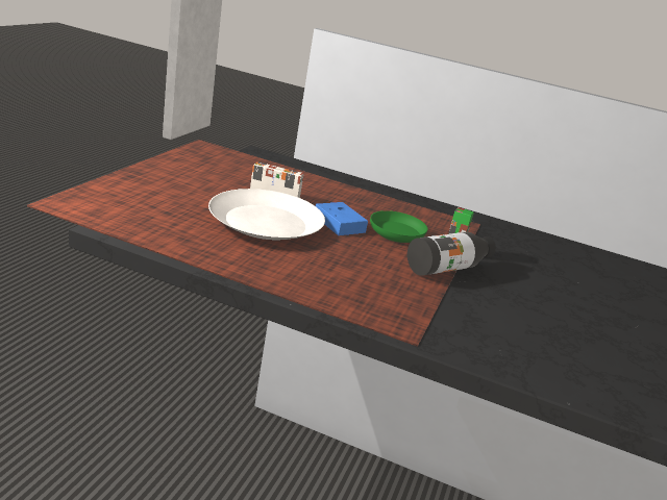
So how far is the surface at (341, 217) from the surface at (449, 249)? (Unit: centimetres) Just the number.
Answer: 18
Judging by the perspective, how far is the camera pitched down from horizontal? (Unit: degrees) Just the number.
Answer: 25
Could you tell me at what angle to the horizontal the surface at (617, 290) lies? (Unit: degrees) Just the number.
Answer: 0
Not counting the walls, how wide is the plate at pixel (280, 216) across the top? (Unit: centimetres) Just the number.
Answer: 17
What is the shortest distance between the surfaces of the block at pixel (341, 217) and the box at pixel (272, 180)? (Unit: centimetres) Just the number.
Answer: 4
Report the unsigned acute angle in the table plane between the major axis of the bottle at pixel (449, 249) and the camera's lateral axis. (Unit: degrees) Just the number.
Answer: 33
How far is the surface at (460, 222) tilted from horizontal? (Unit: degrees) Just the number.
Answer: 90
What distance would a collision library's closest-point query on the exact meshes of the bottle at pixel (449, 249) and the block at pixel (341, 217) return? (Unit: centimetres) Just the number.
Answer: 10
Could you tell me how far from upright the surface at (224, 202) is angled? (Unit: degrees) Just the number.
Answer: 58
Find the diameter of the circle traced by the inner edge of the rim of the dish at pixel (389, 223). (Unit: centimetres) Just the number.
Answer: 9
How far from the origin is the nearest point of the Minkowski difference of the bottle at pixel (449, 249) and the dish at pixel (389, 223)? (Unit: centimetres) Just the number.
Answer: 4
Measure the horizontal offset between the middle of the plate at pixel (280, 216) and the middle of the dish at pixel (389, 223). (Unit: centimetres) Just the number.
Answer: 21
